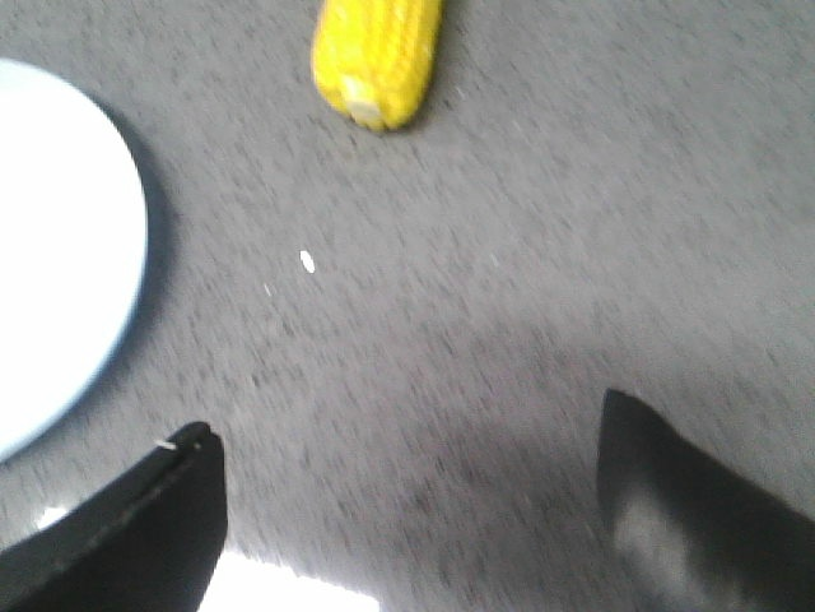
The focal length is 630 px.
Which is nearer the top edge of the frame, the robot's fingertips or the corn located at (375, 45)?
The corn located at (375, 45)
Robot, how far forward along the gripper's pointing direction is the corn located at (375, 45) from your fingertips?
Around 19.0 centimeters
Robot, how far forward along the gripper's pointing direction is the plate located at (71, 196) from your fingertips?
Around 18.6 centimeters
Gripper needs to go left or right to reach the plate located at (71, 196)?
Left
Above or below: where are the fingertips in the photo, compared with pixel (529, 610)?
Above
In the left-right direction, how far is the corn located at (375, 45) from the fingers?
Left by 1.7 centimeters
